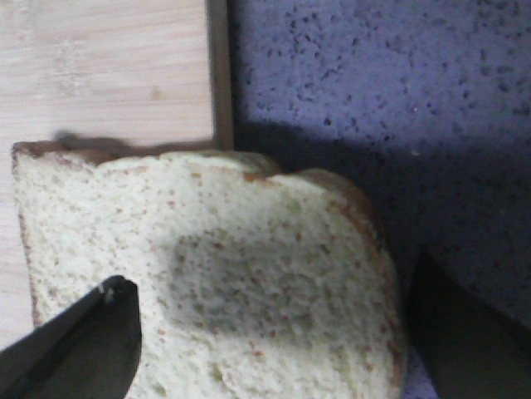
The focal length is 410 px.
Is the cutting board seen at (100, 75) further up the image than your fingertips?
Yes.
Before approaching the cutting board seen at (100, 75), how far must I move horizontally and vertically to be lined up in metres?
0.067 m to the left, then 0.056 m up.
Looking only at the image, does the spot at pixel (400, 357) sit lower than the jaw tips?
Yes.
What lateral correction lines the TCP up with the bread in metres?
0.022 m to the left.
